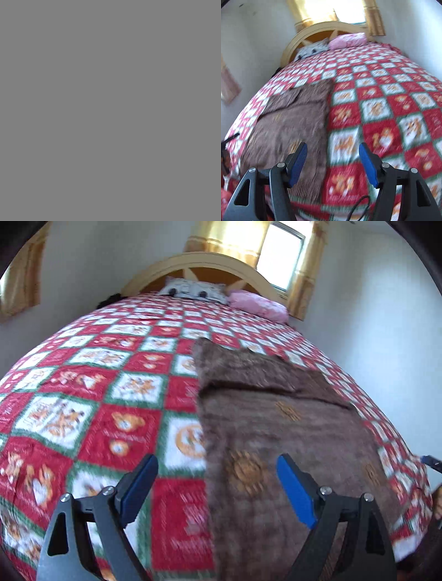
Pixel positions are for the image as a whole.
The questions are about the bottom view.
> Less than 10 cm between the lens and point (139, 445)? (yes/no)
no
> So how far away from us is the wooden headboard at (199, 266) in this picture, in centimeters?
126.5
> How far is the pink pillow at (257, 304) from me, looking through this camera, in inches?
50.3
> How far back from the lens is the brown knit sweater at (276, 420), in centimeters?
26.2
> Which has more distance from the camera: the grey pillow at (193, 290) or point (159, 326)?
grey pillow at (193, 290)
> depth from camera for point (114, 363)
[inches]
11.2
